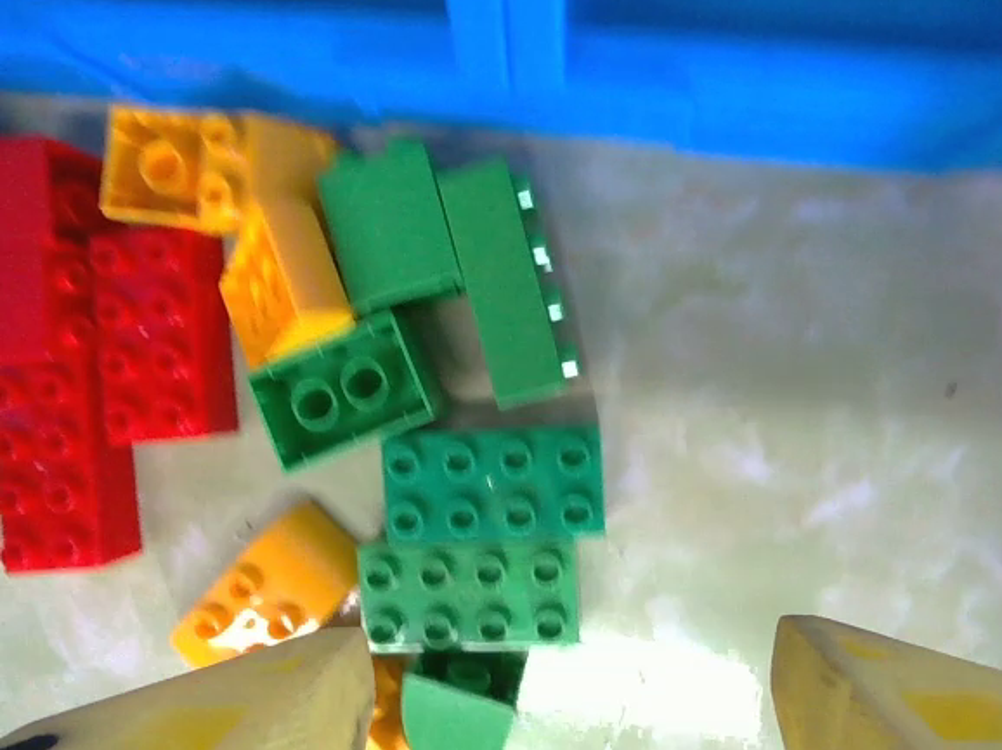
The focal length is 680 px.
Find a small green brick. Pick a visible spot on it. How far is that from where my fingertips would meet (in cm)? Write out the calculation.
Where the fingertips would meet: pixel (572, 654), depth ≈ 9.3 cm
Small green brick: pixel (383, 212), depth ≈ 18.2 cm
Ahead = object depth - fingertip depth = 18.2 - 9.3 = 8.9 cm
Right of the fingertips ≈ -4.9 cm
Down from the fingertips ≈ -8.5 cm
Distance = √(ahead² + right² + down²) = √(8.9² + (-4.9)² + (-8.5)²) = 13.2 cm
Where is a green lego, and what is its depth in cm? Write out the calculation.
Pixel: (475, 484)
Edge pixels: (386, 487), (602, 481)
Size in the image = √((602 - 386)² + (487 - 481)²) = 216 px
Physical size ≈ 6.2 cm
Depth = focal length · physical size / size in the image = 680 · 6.2 / 216 = 19.5 cm
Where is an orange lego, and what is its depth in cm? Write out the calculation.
Pixel: (179, 168)
Edge pixels: (214, 233), (221, 113)
Size in the image = √((221 - 214)² + (233 - 113)²) = 120 px
Physical size ≈ 3.3 cm
Depth = focal length · physical size / size in the image = 680 · 3.3 / 120 = 18.7 cm
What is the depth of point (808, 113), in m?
0.16
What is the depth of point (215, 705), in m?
0.07
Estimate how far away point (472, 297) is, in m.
0.18
